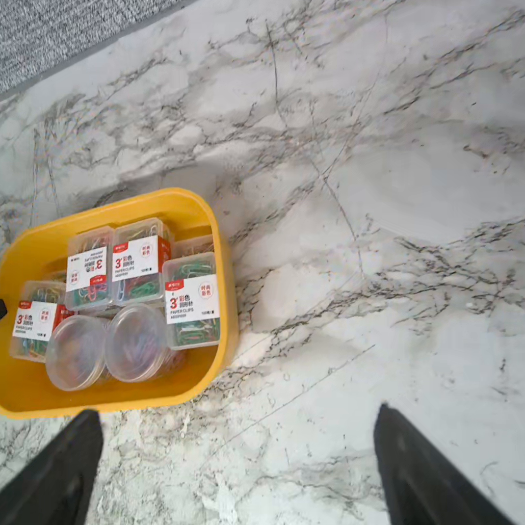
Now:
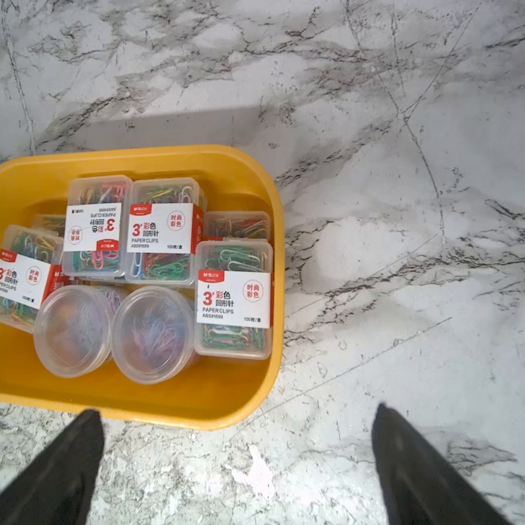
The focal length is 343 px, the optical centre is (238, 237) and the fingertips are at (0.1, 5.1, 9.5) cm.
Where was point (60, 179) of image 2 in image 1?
[64, 241]
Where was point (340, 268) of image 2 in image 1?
[281, 309]
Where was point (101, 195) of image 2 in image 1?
[92, 245]
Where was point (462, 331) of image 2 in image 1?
[385, 357]
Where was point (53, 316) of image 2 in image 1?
[60, 344]
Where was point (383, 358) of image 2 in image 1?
[320, 386]
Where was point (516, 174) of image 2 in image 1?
[417, 213]
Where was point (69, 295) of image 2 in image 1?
[71, 324]
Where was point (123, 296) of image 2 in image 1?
[112, 317]
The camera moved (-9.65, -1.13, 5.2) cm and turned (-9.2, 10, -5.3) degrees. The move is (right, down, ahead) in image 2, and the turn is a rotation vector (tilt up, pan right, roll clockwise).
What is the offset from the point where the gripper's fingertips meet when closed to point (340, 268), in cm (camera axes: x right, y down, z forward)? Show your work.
In image 1: (281, 309)
Lens distortion: small
With the camera's turn undone = (281, 309) rotated by (9.2, -10, 5.3) degrees = (216, 253)
Disparity in x = 216 − 340 = -124 px
Pixels from centre = 216 − 238 = -22 px
Depth = (focal length × move right − pixels from centre × move ahead) / disparity = (343 × (-9.65) − (-22) × 5.2) / (-124) = (-3309.95 − (-114.4)) / (-124) = -3195.55 / (-124) = 25.8 cm
Right of the camera = (x − centre x) × depth / focal length = (340 − 238) × 25.8 / 343 = 7.7 cm
Down from the camera = (y − centre y) × depth / focal length = (268 − 237) × 25.8 / 343 = 2.3 cm
Offset = (right, down, depth) − fingertips = (7.7, 2.3, 25.8) − (0.1, 5.1, 9.5) = (7.6, -2.8, 16.3) cm
Between the fingers? no
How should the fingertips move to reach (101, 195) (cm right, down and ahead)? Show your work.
In image 1: (92, 245)
Lens distortion: small
With the camera's turn undone = (92, 245) rotated by (9.2, -10, 5.3) degrees = (15, 169)
Disparity in x = 15 − 101 = -86 px
Pixels from centre = 15 − 238 = -223 px
Depth = (focal length × move right − pixels from centre × move ahead) / disparity = (343 × (-9.65) − (-223) × 5.2) / (-86) = (-3309.95 − (-1159.6)) / (-86) = -2150.35 / (-86) = 25.0 cm
Right of the camera ≈ -10.0 cm
Down from the camera ≈ -2.9 cm
Offset = (right, down, depth) − fingertips = (-10.0, -2.9, 25.0) − (0.1, 5.1, 9.5) = (-10.1, -8.0, 15.5) cm
Between the fingers? no
